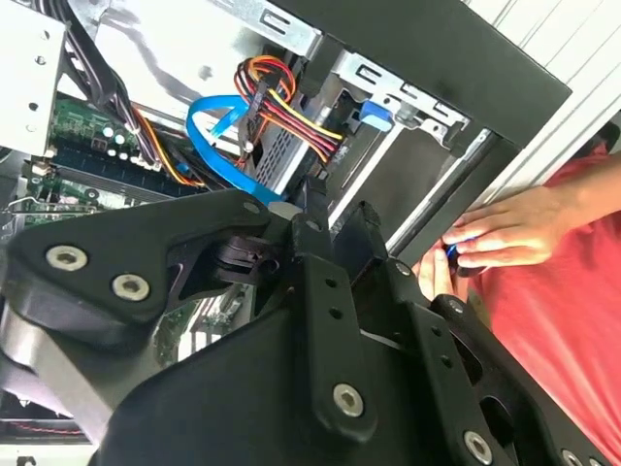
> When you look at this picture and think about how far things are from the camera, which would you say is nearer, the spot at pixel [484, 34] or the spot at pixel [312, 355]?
the spot at pixel [312, 355]
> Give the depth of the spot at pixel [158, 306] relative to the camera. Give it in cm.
roughly 7.0 cm
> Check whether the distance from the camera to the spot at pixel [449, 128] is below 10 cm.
no
